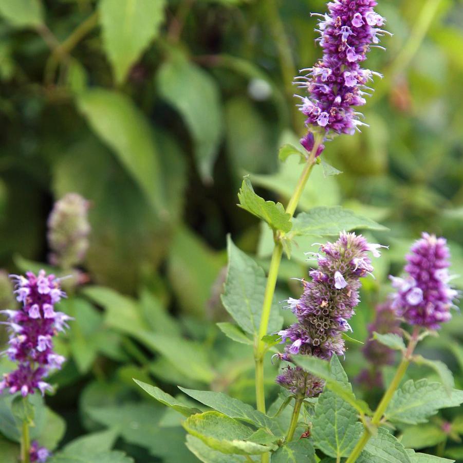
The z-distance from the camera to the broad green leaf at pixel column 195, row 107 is 23.1 inches.
